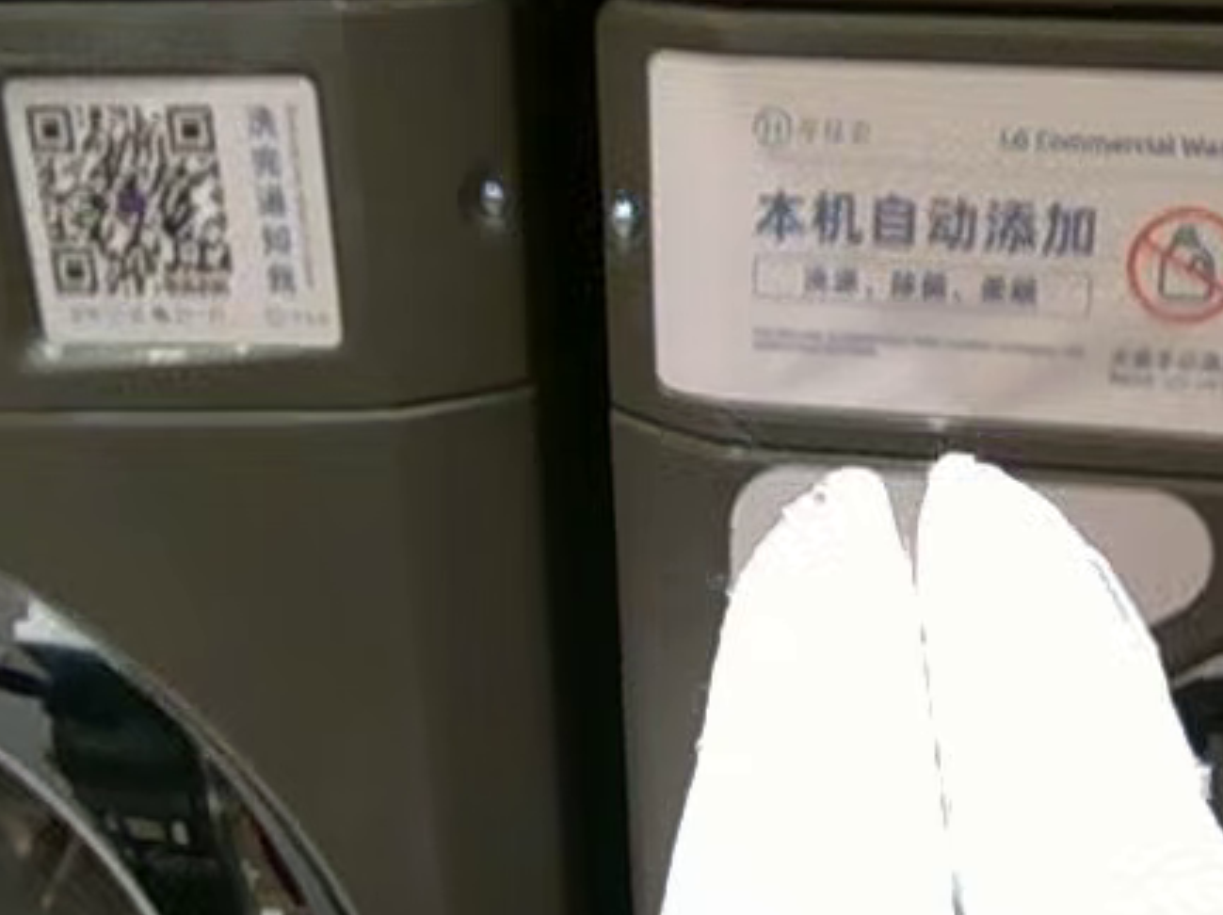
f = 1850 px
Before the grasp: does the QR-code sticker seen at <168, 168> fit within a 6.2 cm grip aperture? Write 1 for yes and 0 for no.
0

